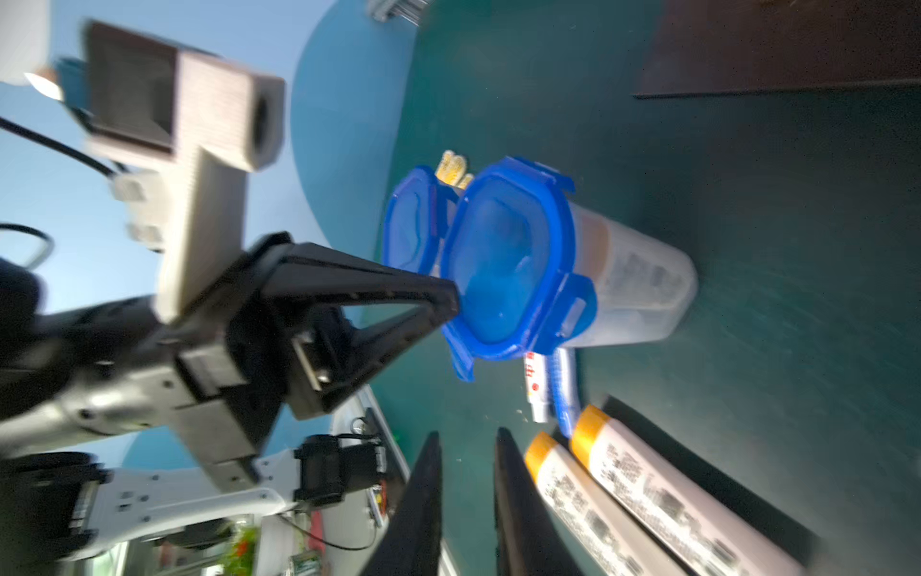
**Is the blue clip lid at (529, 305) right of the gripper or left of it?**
right

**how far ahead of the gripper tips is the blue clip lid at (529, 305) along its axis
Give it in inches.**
1.9 inches

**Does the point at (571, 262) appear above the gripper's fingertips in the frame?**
yes

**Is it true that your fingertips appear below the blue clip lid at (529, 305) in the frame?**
yes

